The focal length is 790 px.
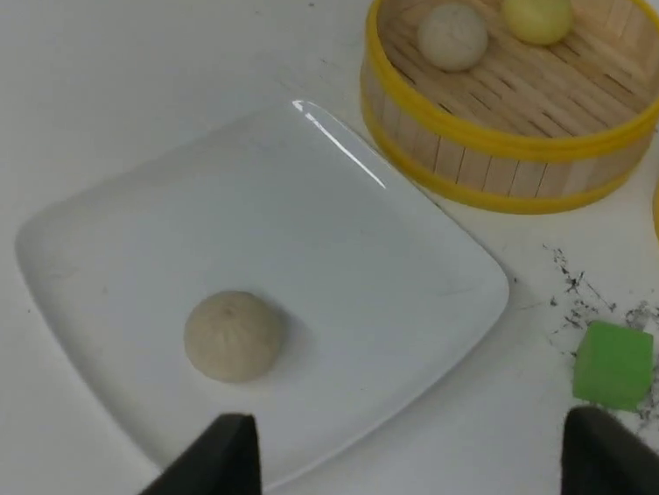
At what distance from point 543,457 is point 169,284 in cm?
23.2

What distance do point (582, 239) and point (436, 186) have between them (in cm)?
9.7

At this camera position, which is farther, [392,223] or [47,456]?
[392,223]

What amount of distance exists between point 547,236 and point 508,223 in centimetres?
2.5

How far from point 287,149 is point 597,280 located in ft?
0.707

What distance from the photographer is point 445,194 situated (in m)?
0.507

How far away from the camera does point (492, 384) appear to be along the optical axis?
42.9 cm

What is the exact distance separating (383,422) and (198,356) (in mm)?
104

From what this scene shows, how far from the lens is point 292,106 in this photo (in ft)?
1.811

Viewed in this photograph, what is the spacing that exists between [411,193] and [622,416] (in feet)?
0.597

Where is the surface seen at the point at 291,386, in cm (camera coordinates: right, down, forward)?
(-2.0, 7.6, 42.9)

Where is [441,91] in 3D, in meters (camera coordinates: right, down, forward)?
(0.076, -0.105, 0.534)

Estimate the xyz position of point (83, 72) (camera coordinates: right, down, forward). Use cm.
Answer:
(-17.6, -12.6, 58.1)

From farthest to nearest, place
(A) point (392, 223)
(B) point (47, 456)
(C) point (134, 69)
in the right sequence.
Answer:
(C) point (134, 69) > (A) point (392, 223) > (B) point (47, 456)

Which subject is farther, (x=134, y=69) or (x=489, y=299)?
(x=134, y=69)

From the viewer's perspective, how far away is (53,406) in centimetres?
42.7

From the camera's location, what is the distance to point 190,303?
0.462 metres

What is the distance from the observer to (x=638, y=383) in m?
0.400

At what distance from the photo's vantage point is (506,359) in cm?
43.7

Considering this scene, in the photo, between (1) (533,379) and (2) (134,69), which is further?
(2) (134,69)

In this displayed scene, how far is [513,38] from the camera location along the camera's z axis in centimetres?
56.5

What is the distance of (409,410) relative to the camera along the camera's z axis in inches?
16.55

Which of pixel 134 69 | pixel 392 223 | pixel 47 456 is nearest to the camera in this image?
pixel 47 456
